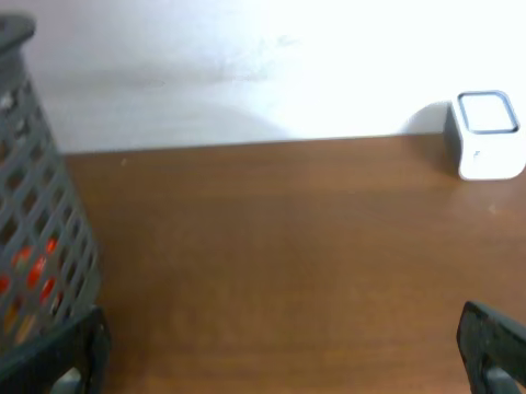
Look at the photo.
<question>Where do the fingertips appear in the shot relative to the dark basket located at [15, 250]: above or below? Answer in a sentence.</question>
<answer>The fingertips appear below the dark basket located at [15, 250] in the shot.</answer>
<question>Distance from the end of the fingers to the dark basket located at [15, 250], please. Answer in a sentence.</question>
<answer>That's about 0.263 m.</answer>
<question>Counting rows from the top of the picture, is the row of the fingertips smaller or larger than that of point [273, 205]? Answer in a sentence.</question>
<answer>The row number is larger for the fingertips.</answer>
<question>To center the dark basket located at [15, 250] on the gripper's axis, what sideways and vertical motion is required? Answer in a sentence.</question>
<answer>Move 0.202 m to the left and 0.079 m down.</answer>
